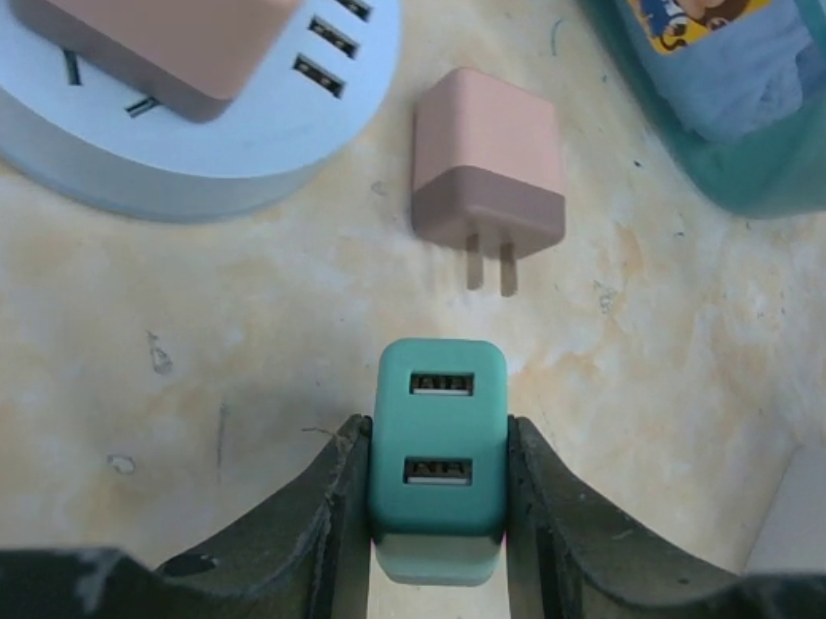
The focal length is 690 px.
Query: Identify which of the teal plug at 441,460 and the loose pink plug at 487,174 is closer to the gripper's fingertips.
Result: teal plug
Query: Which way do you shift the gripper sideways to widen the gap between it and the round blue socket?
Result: right
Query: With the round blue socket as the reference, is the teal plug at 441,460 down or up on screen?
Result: down
